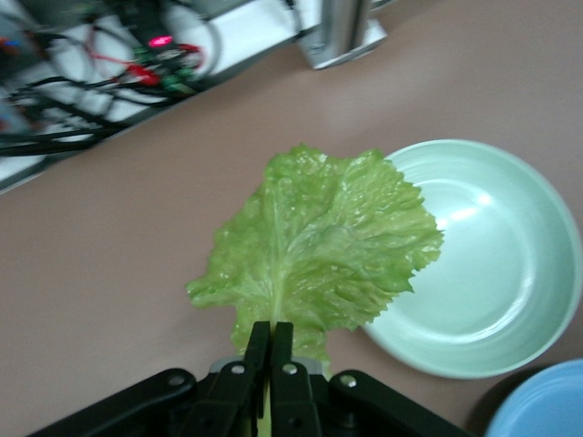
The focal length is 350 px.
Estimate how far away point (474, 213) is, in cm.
31.9
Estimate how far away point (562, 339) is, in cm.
29.6
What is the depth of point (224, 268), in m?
0.170
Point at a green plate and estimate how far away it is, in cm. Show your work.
Position in the image: (497, 263)
Endpoints: (463, 379), (496, 148)
Size in pixels = sqrt((496 - 463)^2 + (379 - 148)^2) = 233 px
Physical size ≈ 19.5 cm
Depth = focal length * physical size / size in pixels = 350 * 19.5 / 233 = 29.3 cm
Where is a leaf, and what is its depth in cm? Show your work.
Position in the image: (319, 242)
Endpoints: (233, 344), (394, 166)
Size in pixels = sqrt((394 - 233)^2 + (344 - 166)^2) = 240 px
Physical size ≈ 12.1 cm
Depth = focal length * physical size / size in pixels = 350 * 12.1 / 240 = 17.6 cm
